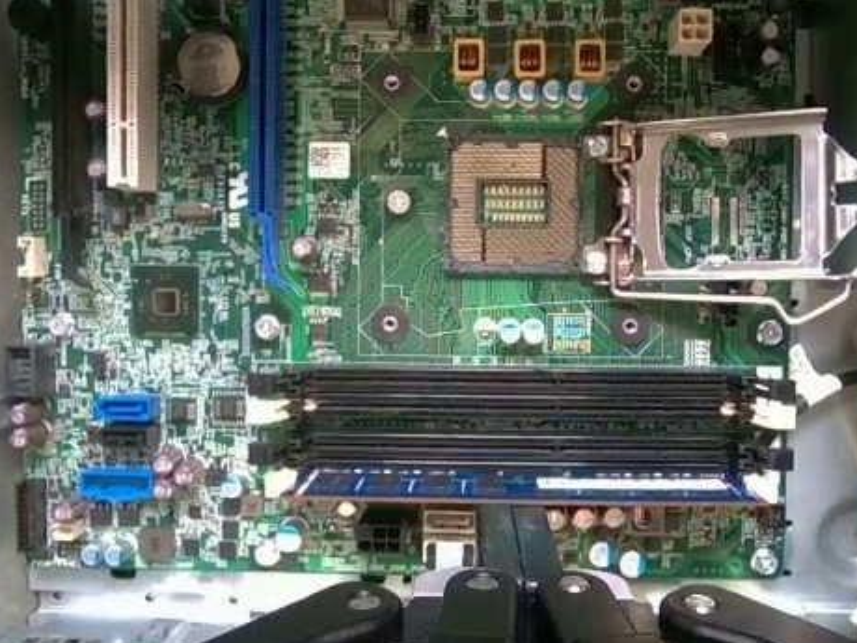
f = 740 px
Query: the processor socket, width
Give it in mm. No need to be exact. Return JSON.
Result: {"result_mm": 40}
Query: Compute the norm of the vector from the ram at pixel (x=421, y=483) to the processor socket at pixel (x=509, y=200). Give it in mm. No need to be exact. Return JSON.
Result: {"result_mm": 90}
